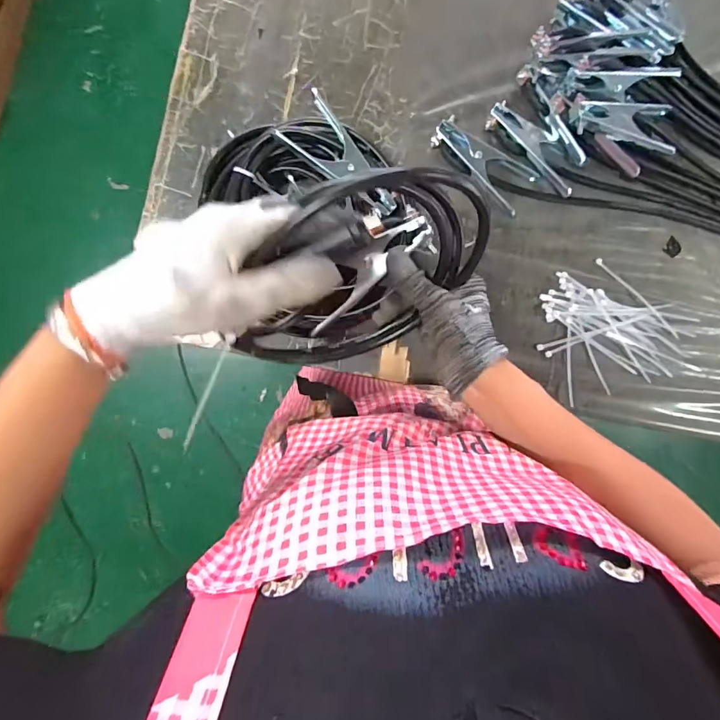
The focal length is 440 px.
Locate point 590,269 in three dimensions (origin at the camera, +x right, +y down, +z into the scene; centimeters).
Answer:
(29.3, -11.8, 52.6)

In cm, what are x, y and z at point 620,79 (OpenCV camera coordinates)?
(29.7, -32.2, 44.5)

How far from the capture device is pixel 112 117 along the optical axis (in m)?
1.152

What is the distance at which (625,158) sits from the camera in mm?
472

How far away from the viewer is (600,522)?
0.757ft

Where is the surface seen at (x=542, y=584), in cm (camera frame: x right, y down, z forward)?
(8.1, 9.7, 20.3)

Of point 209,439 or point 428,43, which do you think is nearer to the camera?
point 428,43

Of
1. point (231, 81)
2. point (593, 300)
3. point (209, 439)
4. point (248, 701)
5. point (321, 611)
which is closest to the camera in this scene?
point (248, 701)

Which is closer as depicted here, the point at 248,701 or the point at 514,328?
the point at 248,701

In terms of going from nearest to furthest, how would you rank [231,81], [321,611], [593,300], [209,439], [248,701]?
[248,701] → [321,611] → [231,81] → [593,300] → [209,439]

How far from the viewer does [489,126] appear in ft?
1.584

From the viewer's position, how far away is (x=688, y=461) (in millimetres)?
1308

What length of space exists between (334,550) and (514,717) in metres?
0.095

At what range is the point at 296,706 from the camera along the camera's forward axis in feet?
0.584

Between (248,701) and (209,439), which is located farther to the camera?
(209,439)

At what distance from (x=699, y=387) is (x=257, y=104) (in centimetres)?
66.6

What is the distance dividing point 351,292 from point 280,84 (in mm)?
298

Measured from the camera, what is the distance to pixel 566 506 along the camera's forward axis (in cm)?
24.0

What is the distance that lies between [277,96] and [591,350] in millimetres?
485

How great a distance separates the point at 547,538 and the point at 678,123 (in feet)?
1.853

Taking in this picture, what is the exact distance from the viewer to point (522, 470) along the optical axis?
0.978ft

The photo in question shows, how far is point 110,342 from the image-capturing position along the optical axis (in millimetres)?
237

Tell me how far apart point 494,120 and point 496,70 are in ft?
0.221
